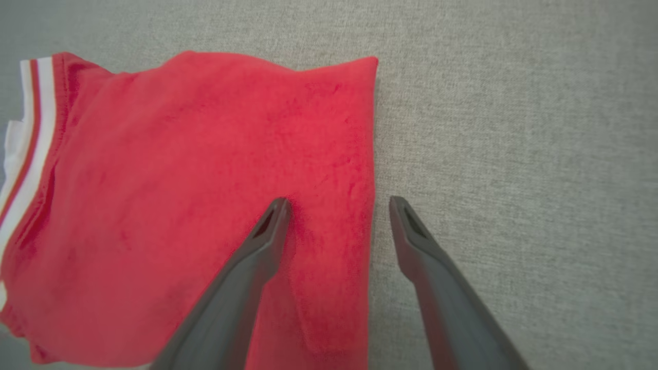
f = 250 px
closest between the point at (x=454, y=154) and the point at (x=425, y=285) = the point at (x=425, y=285)
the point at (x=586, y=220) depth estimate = 104 millimetres
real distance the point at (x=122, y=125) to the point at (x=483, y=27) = 202 millimetres
